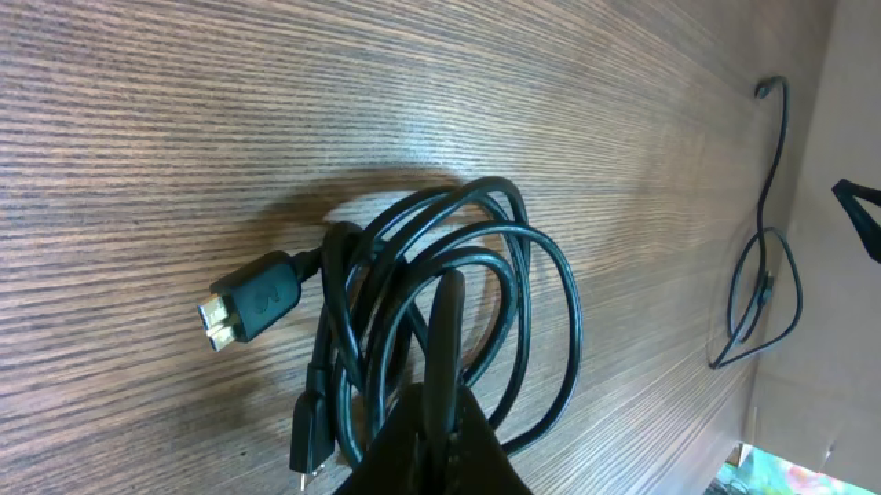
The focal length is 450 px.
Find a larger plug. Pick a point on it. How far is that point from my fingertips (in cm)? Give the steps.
Where the fingertips would meet: at (437, 406), depth ≈ 9.5 cm
Larger plug: at (255, 303), depth ≈ 11.0 cm
Ahead = object depth - fingertip depth = 11.0 - 9.5 = 1.5 cm
Right of the fingertips ≈ -4.5 cm
Down from the fingertips ≈ -2.0 cm
Distance = √(ahead² + right² + down²) = √(1.5² + (-4.5)² + (-2.0)²) = 5.1 cm
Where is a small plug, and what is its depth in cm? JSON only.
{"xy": [310, 447], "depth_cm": 12.5}
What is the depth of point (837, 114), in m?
0.648
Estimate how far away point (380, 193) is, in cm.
15.7
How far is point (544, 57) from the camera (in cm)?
20.6
